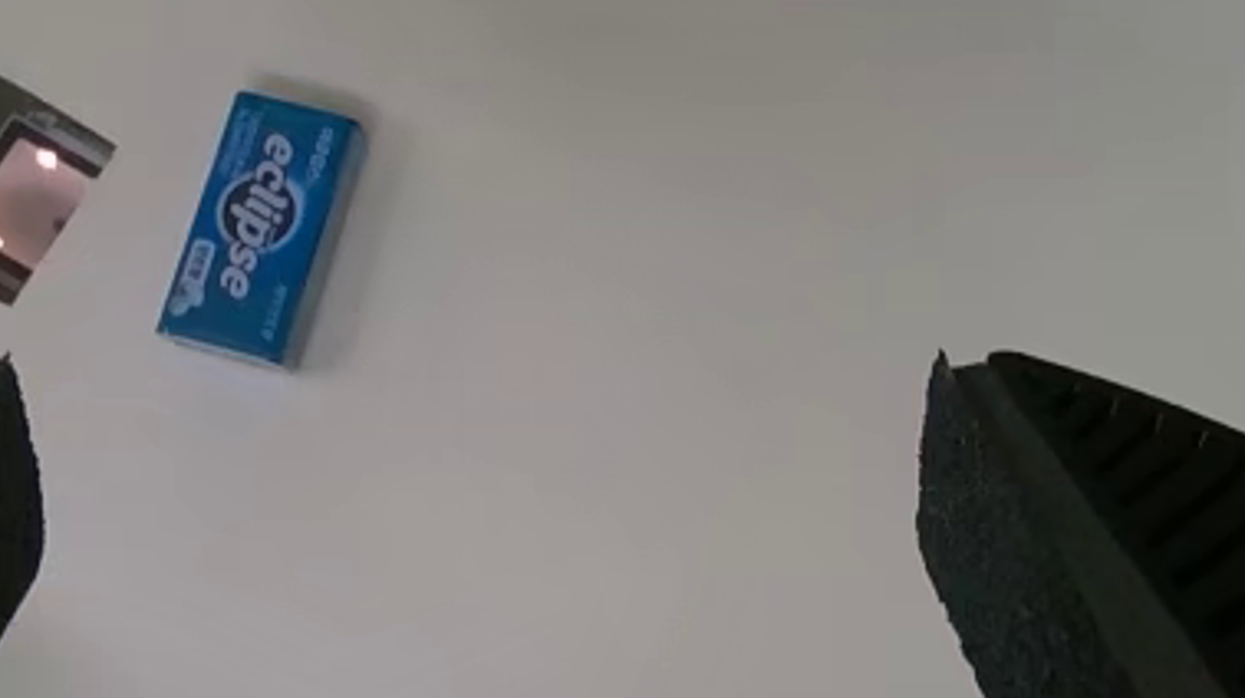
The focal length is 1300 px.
Question: If the camera swivels sideways, in which direction, left or right, is the blue box located at (258, 248) lost before it is ever centred?
Answer: right

Question: If a marble started at the blue box located at (258, 248) and rolled straight toward the right edge of the photo, would it cross the photo's centre line?
Answer: yes

